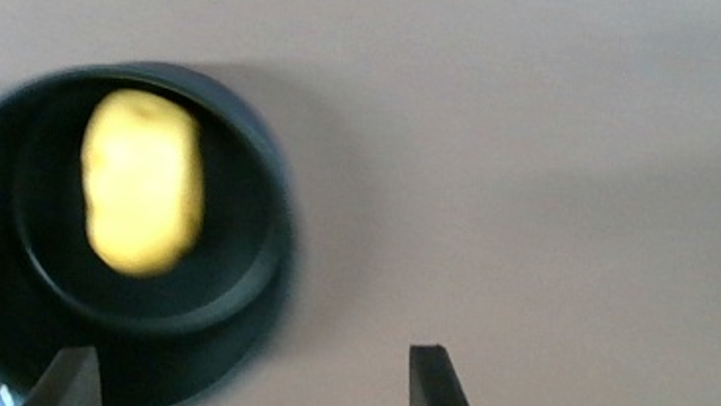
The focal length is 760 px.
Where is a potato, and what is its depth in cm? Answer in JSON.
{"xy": [138, 150], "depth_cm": 38.6}
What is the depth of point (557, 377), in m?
0.439
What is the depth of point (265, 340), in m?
0.357
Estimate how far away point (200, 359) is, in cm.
38.6
